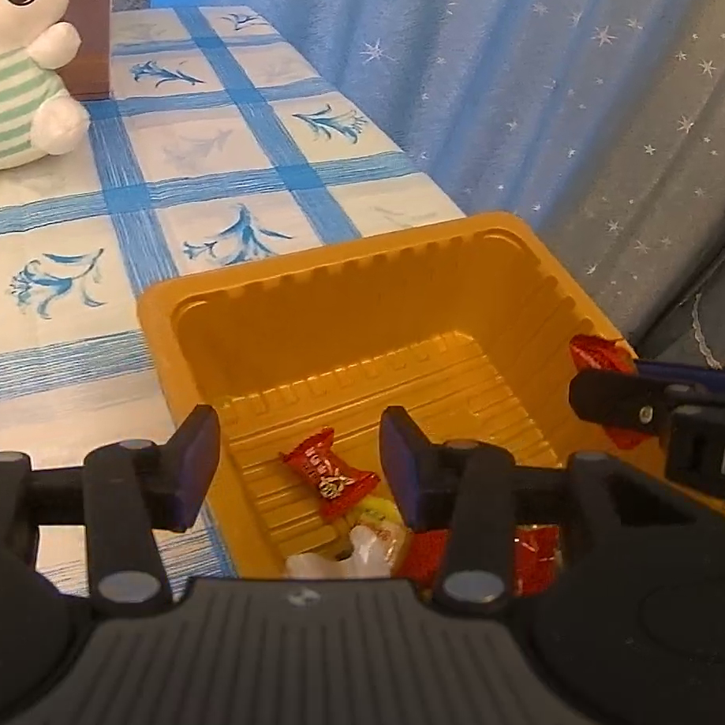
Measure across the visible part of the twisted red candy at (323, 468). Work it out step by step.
Real size ≈ 3.8 cm
Edges: (299, 442), (358, 505)
Size in the image = √((358 − 299)² + (505 − 442)²) = 86 px
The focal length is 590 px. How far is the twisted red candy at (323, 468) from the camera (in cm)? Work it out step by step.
Depth = focal length × real size ÷ size in the image = 590 × 3.8 ÷ 86 = 26.1 cm
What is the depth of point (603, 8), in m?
0.705
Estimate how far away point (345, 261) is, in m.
0.270
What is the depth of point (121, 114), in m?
0.426
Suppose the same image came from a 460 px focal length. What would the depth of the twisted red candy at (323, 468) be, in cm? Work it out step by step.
Depth = focal length × real size ÷ size in the image = 460 × 3.8 ÷ 86 = 20.3 cm
